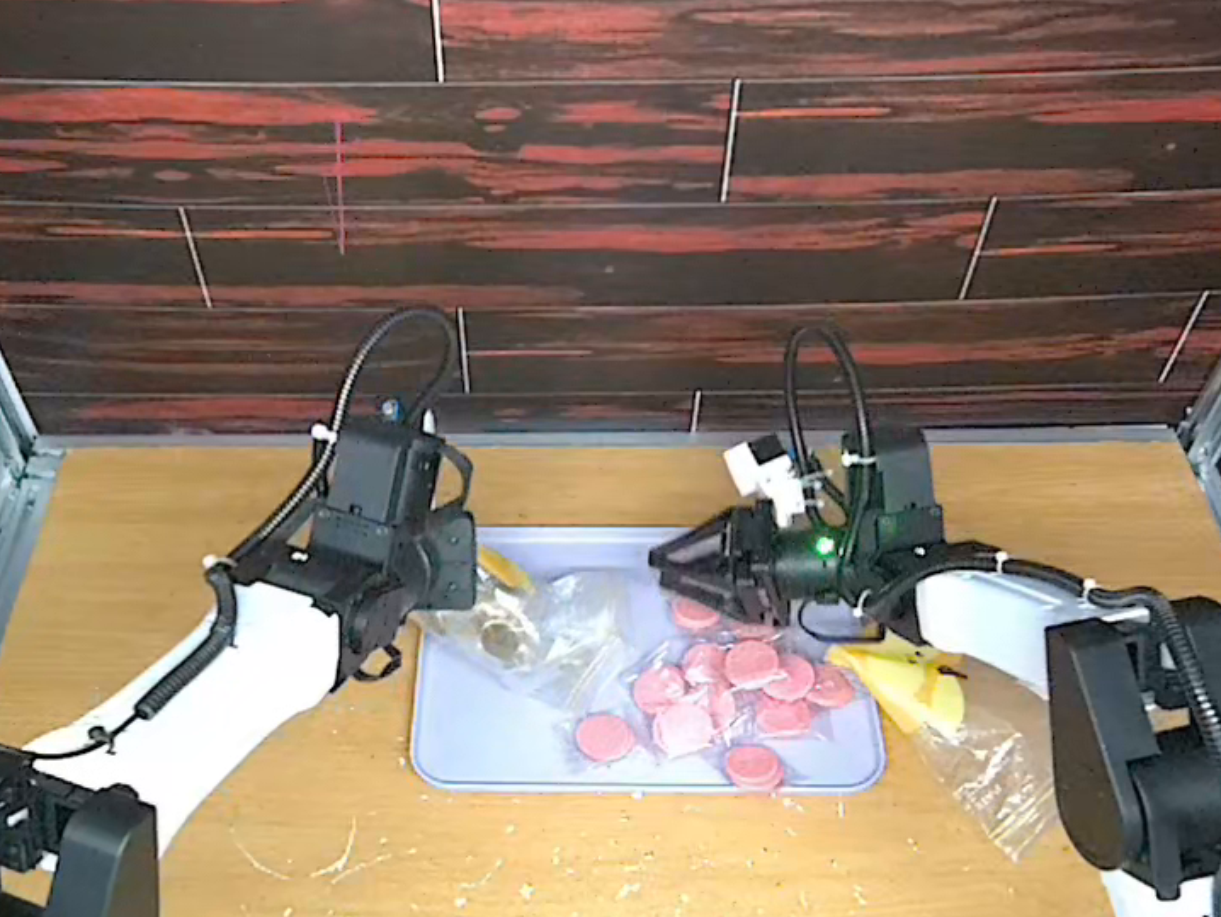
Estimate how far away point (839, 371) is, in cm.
87.0
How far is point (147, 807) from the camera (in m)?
0.49
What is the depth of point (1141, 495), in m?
1.18
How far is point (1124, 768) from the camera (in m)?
0.61
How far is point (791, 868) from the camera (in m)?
0.94
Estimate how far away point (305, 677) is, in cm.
63.6
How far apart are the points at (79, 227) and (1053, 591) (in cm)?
81.3
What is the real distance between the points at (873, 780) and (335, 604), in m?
0.51
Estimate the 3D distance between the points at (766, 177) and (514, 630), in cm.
42.5
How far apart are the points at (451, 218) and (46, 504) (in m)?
0.48
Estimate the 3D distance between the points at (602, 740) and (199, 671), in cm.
48.2
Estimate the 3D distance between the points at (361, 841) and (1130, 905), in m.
0.55
